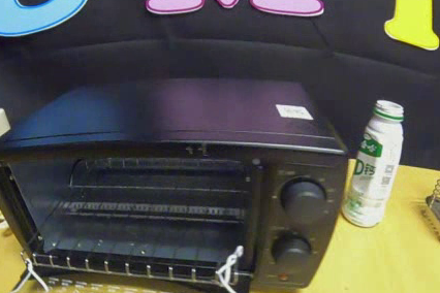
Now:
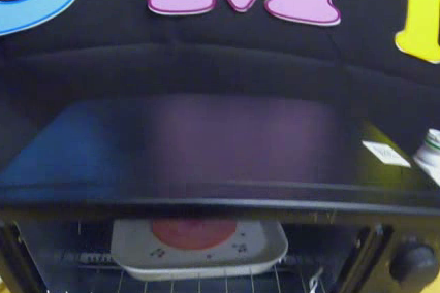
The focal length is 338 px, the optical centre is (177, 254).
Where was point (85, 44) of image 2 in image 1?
[95, 41]
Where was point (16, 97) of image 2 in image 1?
[39, 87]
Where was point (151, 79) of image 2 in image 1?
[154, 71]
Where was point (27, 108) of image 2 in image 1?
[49, 96]
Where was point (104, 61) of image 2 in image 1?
[113, 55]
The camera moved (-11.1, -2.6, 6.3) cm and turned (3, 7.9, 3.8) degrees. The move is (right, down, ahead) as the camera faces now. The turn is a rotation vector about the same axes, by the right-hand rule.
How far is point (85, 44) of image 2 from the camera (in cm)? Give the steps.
Same point in image 1: (95, 41)
Lens distortion: too large to triangulate
Depth by eye ≈ 48.7 cm
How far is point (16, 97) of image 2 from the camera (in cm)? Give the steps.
Same point in image 1: (39, 87)
Lens distortion: too large to triangulate
Depth by eye ≈ 54.7 cm
